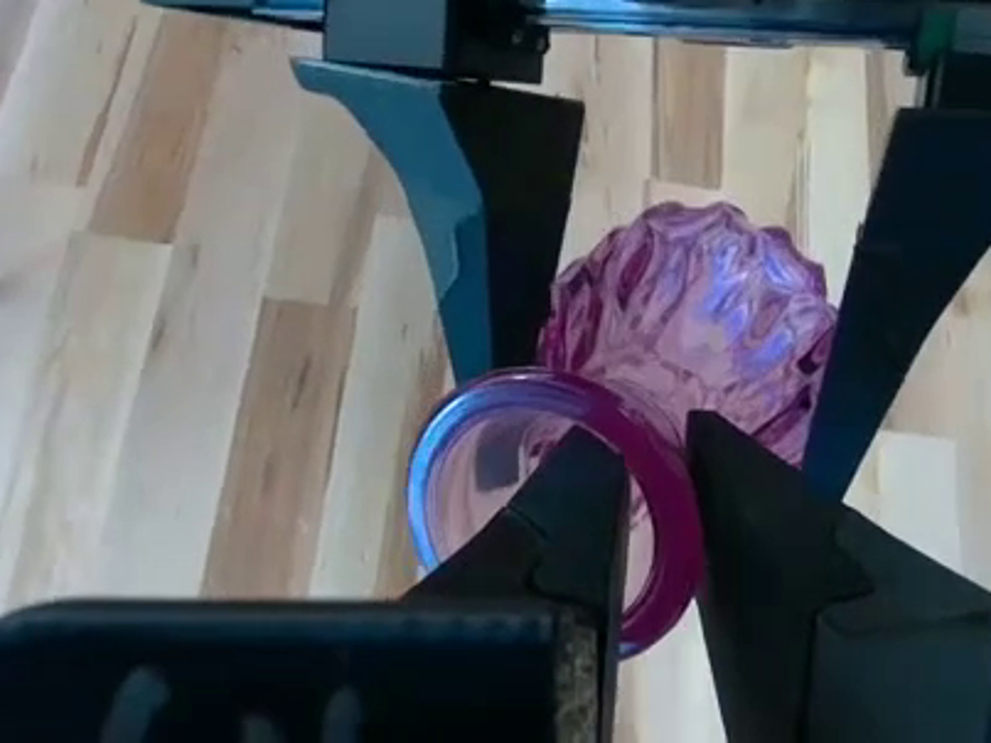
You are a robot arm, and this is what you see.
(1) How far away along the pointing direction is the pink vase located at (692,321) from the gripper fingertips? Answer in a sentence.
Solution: The gripper's remaining advance to be level with the pink vase located at (692,321) is 0.036 metres.
